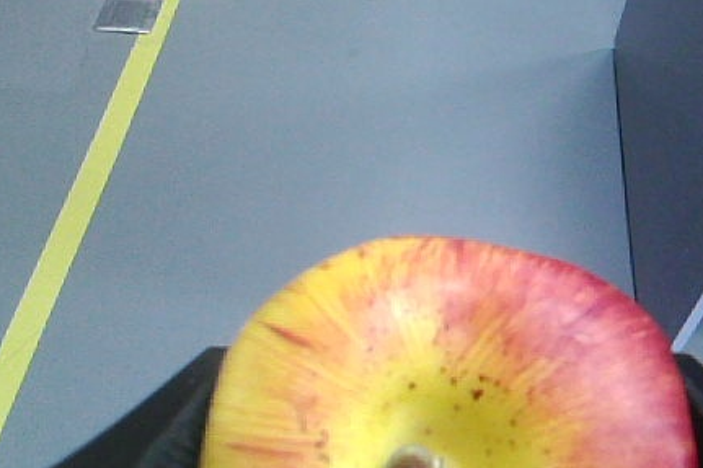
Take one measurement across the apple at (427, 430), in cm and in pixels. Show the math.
Physical size ≈ 6.1 cm
Edges: (206, 430), (690, 430)
Size in the image = 690 − 206 = 484 px
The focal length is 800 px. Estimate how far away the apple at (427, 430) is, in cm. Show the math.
Distance = focal length × physical size ÷ size in the image = 800 × 6.1 ÷ 484 = 10.1 cm
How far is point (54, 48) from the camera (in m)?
1.634
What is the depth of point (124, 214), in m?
1.397
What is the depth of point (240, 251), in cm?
136.2
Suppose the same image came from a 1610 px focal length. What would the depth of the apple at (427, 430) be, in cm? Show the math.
Distance = focal length × physical size ÷ size in the image = 1610 × 6.1 ÷ 484 = 20.3 cm
